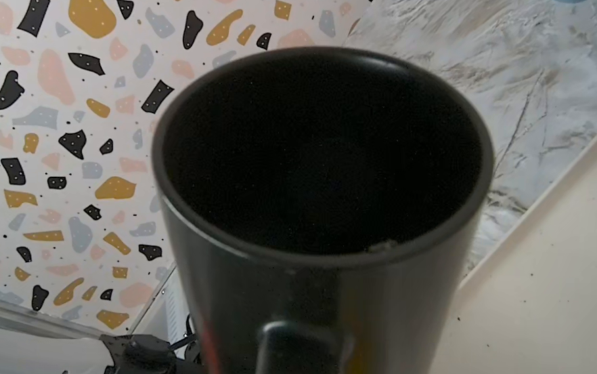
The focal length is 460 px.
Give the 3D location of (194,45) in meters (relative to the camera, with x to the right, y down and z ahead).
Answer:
(-0.155, -0.196, 0.670)

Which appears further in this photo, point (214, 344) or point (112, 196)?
point (112, 196)

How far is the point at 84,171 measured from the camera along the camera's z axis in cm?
70.5

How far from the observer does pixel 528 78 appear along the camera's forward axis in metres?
0.380

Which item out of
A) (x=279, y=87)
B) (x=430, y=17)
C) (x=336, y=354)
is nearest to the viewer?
(x=336, y=354)

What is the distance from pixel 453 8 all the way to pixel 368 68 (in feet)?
1.377

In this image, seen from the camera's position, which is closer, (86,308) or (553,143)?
(553,143)

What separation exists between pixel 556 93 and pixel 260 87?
1.009 feet

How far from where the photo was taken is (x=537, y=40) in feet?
1.274

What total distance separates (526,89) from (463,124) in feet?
1.010

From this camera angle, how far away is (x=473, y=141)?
10.9 cm

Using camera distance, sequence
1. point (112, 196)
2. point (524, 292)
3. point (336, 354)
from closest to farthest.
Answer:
1. point (336, 354)
2. point (524, 292)
3. point (112, 196)

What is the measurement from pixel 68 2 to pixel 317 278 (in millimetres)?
656

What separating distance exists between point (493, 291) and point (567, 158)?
10.2cm

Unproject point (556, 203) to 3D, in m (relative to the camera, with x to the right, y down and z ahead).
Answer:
(0.173, 0.010, 0.312)

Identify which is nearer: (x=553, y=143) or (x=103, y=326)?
(x=553, y=143)

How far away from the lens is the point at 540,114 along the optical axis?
357 millimetres

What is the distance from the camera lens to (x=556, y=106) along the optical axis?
0.349 m

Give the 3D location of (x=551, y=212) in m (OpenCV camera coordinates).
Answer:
(0.171, 0.016, 0.313)

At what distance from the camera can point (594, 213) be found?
293 mm

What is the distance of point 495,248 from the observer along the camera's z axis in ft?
1.066

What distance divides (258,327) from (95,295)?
2.645ft

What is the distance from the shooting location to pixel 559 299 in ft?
0.945
